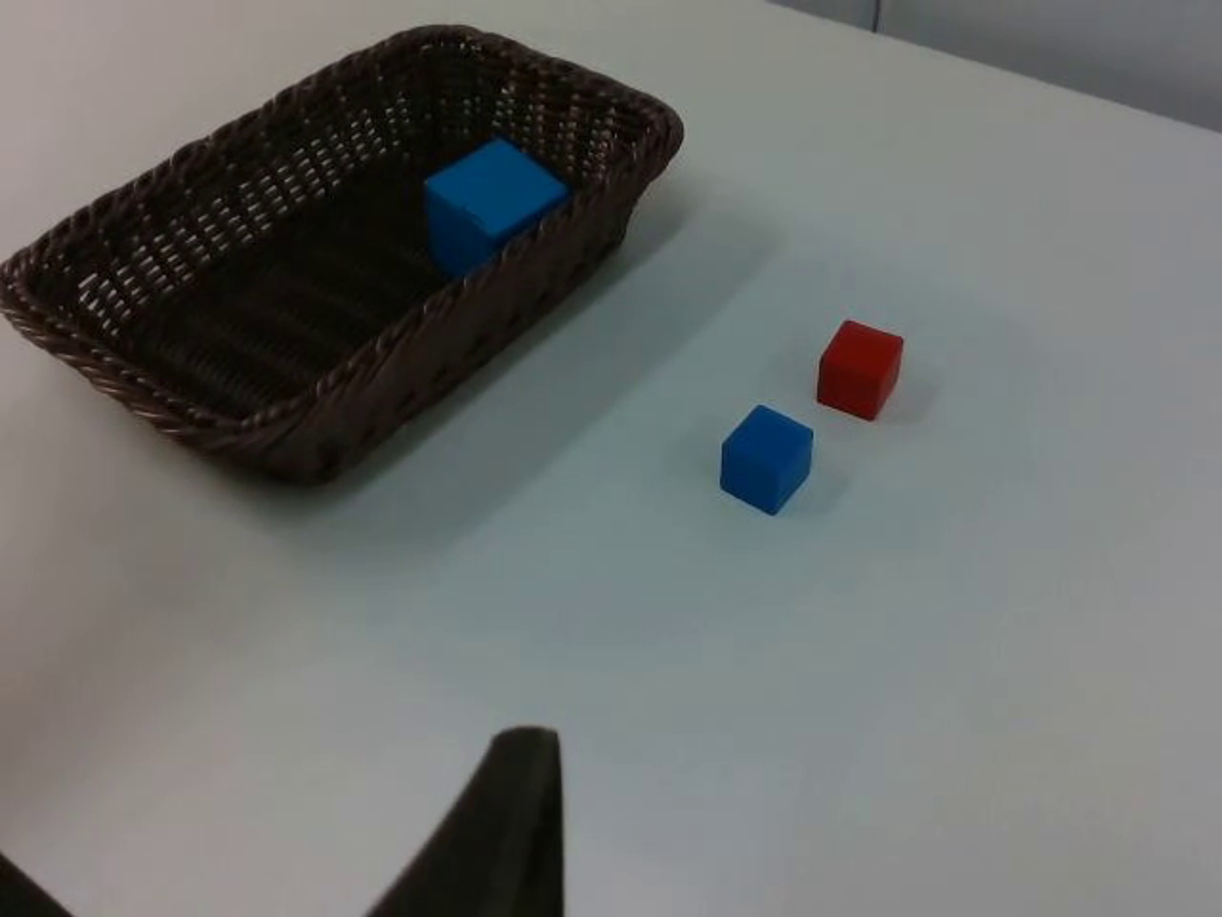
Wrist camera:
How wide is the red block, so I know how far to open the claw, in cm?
4 cm
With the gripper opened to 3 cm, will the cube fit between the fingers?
nope
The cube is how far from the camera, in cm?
54 cm
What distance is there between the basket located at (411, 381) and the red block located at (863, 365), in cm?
20 cm
